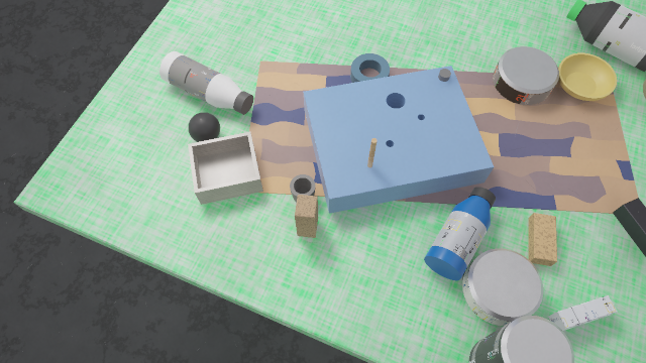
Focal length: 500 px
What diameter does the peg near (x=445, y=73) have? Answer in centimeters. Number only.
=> 1.6
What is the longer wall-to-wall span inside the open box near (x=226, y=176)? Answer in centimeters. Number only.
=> 7.3
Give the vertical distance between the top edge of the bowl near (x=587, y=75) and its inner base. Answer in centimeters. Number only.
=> 2.1
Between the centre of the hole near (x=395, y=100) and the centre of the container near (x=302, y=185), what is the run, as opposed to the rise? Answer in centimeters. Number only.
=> 17.2
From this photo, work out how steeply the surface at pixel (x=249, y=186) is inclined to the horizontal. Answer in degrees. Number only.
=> 88
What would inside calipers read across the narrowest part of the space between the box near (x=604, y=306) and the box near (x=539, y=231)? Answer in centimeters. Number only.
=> 5.3
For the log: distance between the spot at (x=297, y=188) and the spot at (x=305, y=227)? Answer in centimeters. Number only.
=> 6.9
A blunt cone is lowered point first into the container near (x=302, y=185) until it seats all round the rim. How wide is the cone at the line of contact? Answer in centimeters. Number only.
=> 2.3
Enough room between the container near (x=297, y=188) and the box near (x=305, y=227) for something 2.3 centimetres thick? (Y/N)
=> N.
